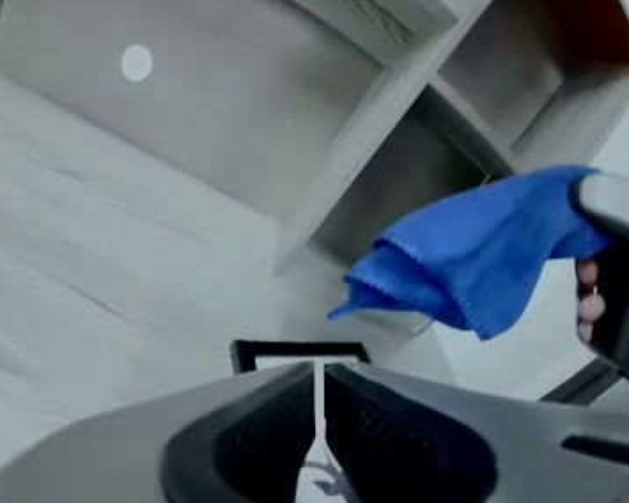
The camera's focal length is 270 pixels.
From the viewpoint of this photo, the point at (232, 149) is 35.6 centimetres away.
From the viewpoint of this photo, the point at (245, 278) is 28.5 centimetres away.
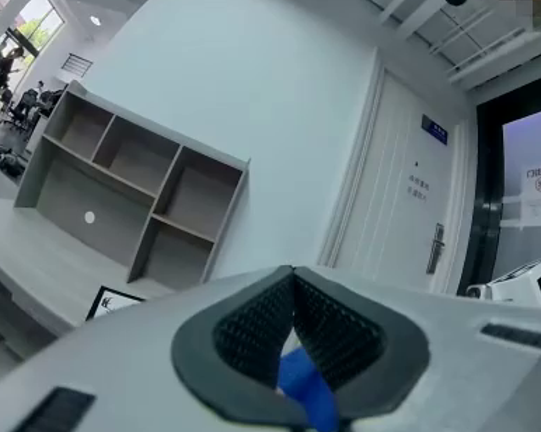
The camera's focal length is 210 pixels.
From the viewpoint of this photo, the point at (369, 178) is 110.1 centimetres away.
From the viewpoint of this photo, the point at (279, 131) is 95.9 centimetres away.
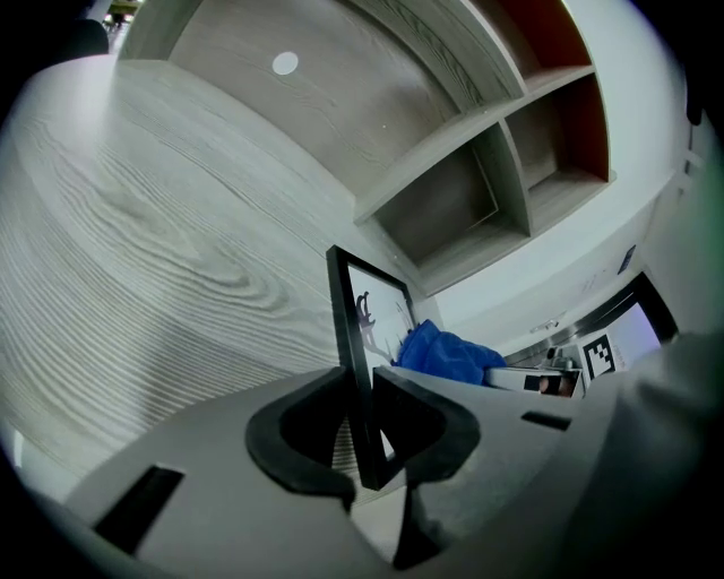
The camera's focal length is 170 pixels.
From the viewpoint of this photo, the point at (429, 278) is 43.5 centimetres away.
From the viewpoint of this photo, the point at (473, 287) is 40.9 centimetres away.
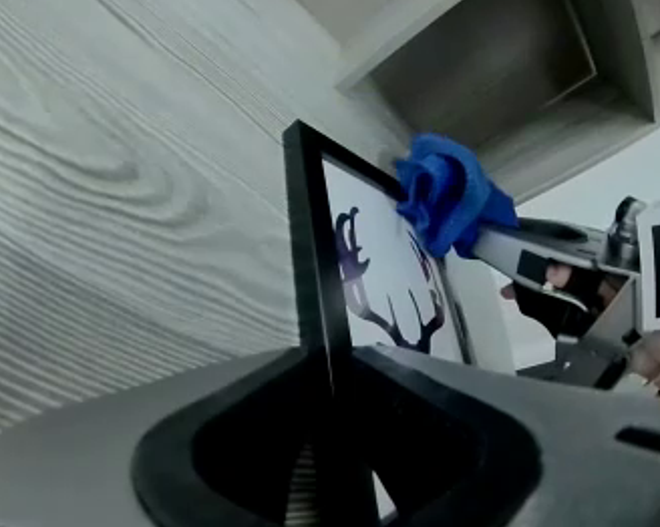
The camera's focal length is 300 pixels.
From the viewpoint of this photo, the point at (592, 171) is 29.9 centimetres away.
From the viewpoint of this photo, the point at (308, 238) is 13.5 centimetres away.
